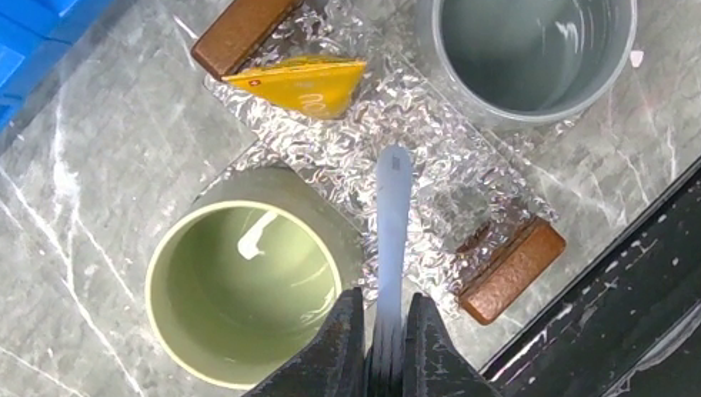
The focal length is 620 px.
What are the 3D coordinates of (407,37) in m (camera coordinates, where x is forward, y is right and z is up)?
(0.355, 0.034, 0.091)

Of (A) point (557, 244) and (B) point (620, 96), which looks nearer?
(A) point (557, 244)

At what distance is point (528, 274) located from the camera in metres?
0.292

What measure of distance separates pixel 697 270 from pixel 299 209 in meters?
0.258

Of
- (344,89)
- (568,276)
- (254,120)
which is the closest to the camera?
(344,89)

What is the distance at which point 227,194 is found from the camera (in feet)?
0.967

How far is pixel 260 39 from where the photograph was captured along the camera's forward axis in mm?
286

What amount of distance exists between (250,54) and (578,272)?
231 mm

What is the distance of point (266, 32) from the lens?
0.286 metres

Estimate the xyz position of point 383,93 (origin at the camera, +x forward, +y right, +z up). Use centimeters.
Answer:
(34.7, 1.9, 5.8)

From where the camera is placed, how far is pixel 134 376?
39.3 centimetres

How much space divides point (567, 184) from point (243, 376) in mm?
215

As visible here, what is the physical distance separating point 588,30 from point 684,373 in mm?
228

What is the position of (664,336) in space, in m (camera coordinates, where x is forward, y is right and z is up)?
(0.371, 0.202, -0.088)

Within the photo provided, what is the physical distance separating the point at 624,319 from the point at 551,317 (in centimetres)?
4.8

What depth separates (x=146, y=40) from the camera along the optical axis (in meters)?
0.363

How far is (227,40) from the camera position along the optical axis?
0.284 m

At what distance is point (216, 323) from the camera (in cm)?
33.6

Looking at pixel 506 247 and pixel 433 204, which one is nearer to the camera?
pixel 506 247

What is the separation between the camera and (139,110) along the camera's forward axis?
1.210ft

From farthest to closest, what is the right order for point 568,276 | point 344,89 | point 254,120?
point 568,276, point 254,120, point 344,89

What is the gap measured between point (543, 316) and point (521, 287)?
0.100m

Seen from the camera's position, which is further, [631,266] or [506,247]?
[631,266]
